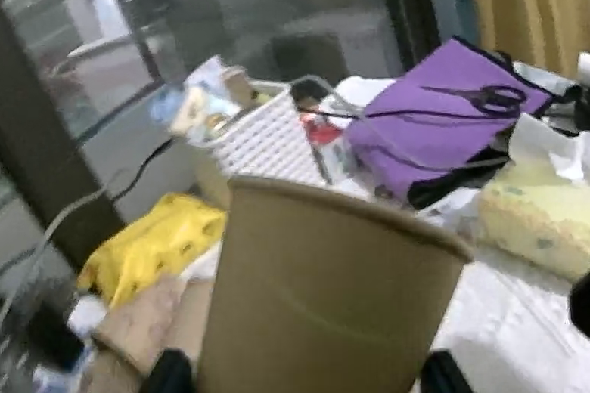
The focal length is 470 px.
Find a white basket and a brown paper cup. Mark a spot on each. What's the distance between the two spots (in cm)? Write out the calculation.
White basket: at (265, 143), depth ≈ 40.7 cm
Brown paper cup: at (333, 289), depth ≈ 9.0 cm
Difference across the image ≈ 10.6 cm
Depth difference = 40.7 − 9.0 = 31.7 cm
Total distance = √(difference across the image² + depth difference²) = √(10.6² + 31.7²) = 33.4 cm
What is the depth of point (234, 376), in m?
0.096
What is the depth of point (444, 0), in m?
0.978
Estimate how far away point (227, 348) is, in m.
0.098
